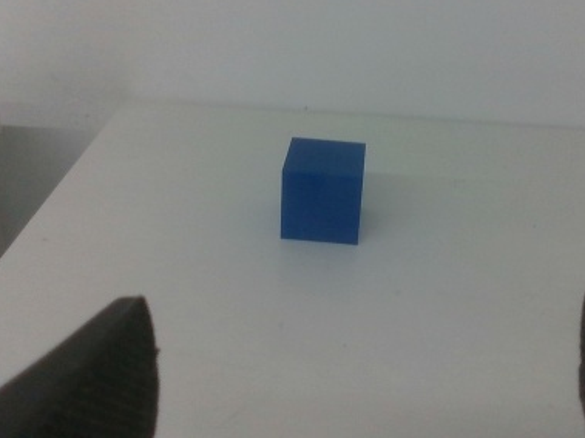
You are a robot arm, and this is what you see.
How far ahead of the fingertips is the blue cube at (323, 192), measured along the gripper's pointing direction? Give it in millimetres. 305 mm
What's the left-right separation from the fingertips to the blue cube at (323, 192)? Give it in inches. 0.8 in to the left
